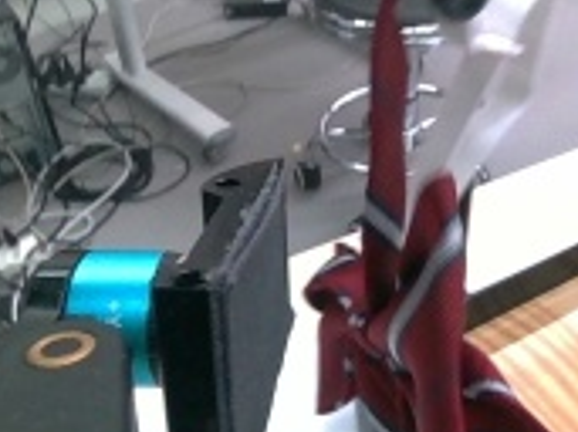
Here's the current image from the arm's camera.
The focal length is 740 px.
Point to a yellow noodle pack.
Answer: No yellow noodle pack in view, so I can't say.
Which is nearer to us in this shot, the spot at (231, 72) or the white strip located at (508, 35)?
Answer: Looks like the white strip located at (508, 35).
